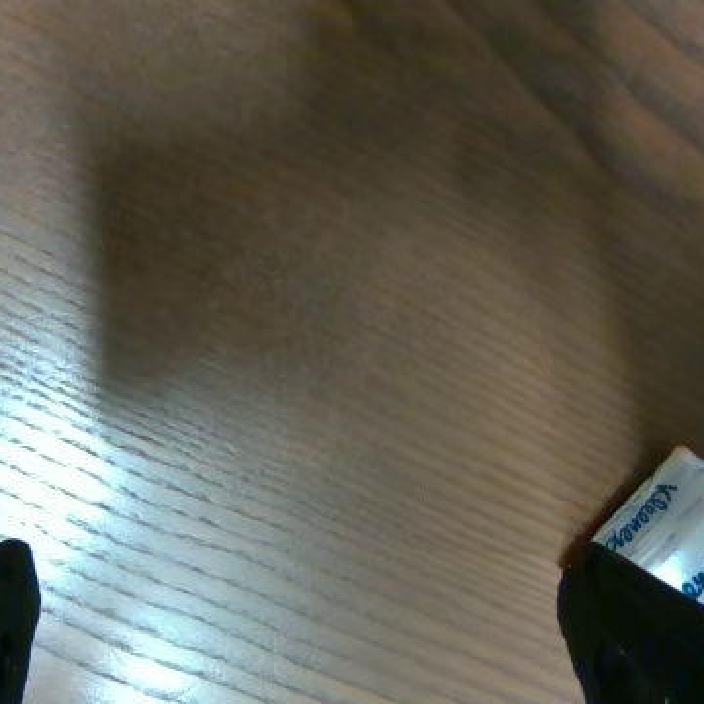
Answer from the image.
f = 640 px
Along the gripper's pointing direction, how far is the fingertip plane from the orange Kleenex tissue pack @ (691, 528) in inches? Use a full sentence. To be level with the orange Kleenex tissue pack @ (691, 528), the gripper must still advance 2.1 in.
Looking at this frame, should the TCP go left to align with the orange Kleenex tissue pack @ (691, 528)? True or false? False.
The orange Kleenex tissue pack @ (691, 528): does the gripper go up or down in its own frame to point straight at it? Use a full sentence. To aim directly at the orange Kleenex tissue pack @ (691, 528), the end effector must shift, in its own frame, down.
